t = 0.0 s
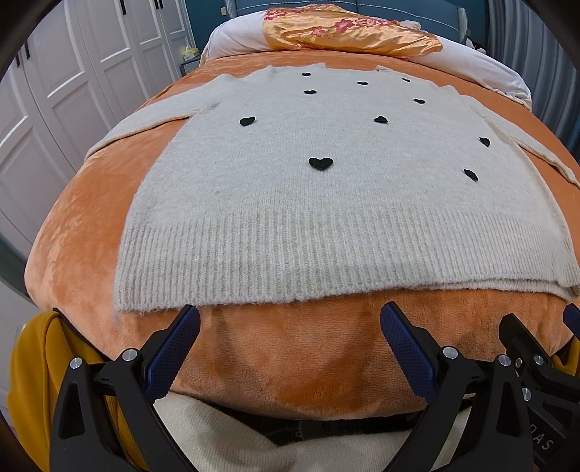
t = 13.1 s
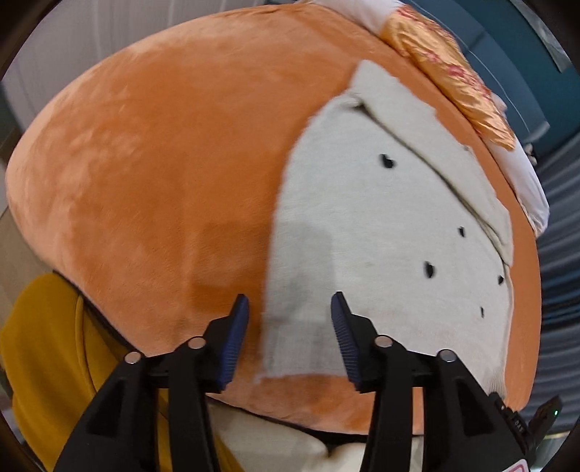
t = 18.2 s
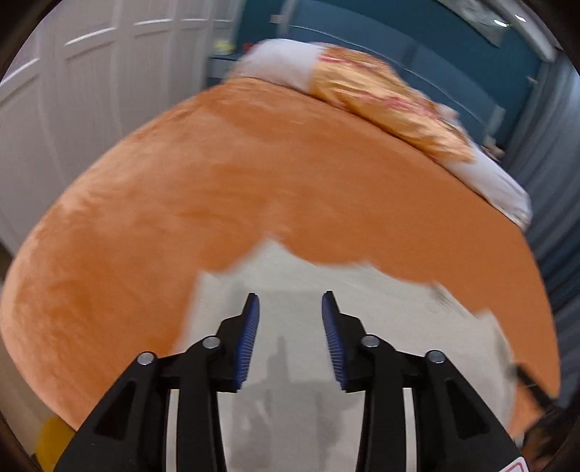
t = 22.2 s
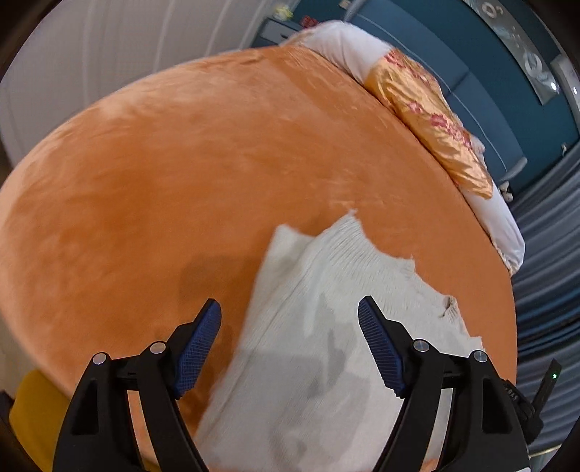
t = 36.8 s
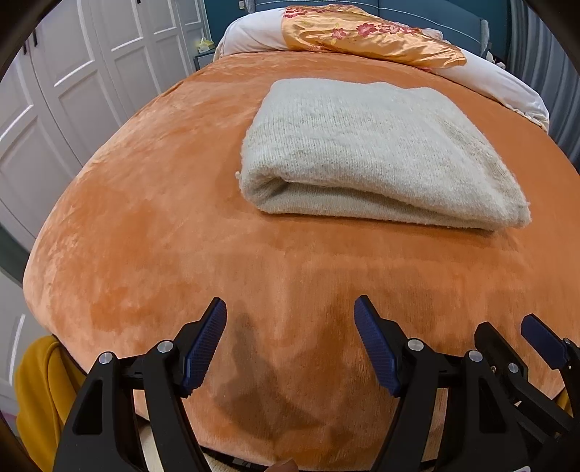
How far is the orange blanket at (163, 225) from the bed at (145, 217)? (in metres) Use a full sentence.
Measured point to point, the orange blanket at (163, 225) and the bed at (145, 217) are 0.032 meters apart.

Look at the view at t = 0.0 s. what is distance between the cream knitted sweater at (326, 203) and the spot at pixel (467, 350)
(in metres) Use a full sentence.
The cream knitted sweater at (326, 203) and the spot at pixel (467, 350) sit about 0.136 meters from each other.

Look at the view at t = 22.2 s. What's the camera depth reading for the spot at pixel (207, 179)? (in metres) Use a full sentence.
The z-distance from the camera to the spot at pixel (207, 179) is 0.213 meters.

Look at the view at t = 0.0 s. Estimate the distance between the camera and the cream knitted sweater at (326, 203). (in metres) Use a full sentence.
The cream knitted sweater at (326, 203) sits 0.150 meters from the camera.

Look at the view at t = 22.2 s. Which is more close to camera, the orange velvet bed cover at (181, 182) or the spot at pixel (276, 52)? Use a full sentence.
Comparing how far the orange velvet bed cover at (181, 182) and the spot at pixel (276, 52) are from the camera, the nearer is the orange velvet bed cover at (181, 182).

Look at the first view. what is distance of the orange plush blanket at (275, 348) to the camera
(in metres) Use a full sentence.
The distance between the lens and the orange plush blanket at (275, 348) is 0.109 meters.

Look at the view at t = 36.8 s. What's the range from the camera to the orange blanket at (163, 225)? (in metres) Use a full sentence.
The range from the camera to the orange blanket at (163, 225) is 0.180 meters.

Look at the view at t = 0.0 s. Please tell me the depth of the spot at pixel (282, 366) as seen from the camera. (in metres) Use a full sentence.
The estimated depth of the spot at pixel (282, 366) from the camera is 0.104 meters.

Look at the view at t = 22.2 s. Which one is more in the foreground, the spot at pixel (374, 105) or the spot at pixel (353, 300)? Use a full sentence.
Of the spot at pixel (374, 105) and the spot at pixel (353, 300), the shallower in depth is the spot at pixel (353, 300).

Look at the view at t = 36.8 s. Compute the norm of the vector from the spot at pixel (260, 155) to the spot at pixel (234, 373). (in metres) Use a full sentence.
As the crow flies, the spot at pixel (260, 155) to the spot at pixel (234, 373) is 0.138 meters.

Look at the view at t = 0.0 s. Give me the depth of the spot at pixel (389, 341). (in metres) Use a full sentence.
Measured from the camera, the spot at pixel (389, 341) is 0.094 meters away.

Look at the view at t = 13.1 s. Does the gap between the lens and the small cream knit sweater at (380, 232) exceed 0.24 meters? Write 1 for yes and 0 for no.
0

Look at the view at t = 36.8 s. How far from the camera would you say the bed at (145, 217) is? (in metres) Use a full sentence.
The estimated depth of the bed at (145, 217) from the camera is 0.188 meters.

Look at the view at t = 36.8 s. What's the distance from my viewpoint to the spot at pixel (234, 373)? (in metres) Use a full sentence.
Along the camera's viewing axis, the spot at pixel (234, 373) is 0.117 meters out.

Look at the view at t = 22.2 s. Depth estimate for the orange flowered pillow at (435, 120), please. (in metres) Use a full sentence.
The distance between the lens and the orange flowered pillow at (435, 120) is 0.664 meters.

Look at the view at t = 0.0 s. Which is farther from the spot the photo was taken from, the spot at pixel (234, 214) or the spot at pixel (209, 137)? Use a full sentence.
As for the spot at pixel (234, 214) and the spot at pixel (209, 137), the farther away is the spot at pixel (209, 137).

